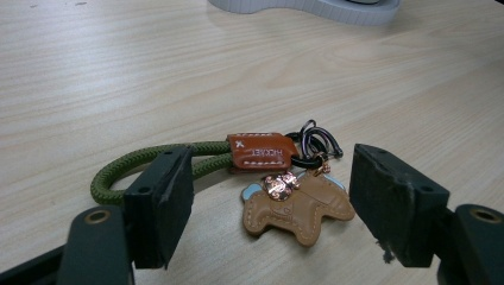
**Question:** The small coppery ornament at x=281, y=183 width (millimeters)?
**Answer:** My estimate is 18 millimeters.

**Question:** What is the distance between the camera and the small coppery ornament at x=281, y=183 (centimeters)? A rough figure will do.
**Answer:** 13 centimeters.

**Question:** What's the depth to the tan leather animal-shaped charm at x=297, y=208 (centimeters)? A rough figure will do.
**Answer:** Somewhere near 13 centimeters.

